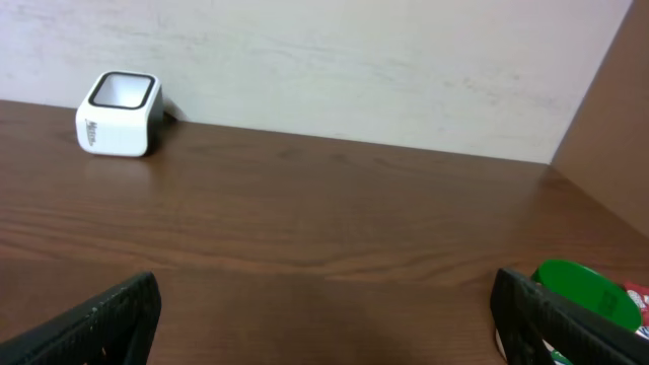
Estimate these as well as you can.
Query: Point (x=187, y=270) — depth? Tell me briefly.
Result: Approximately 0.309m.
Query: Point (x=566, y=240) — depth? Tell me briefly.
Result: Approximately 0.450m.
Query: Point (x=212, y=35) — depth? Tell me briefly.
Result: Approximately 0.519m.
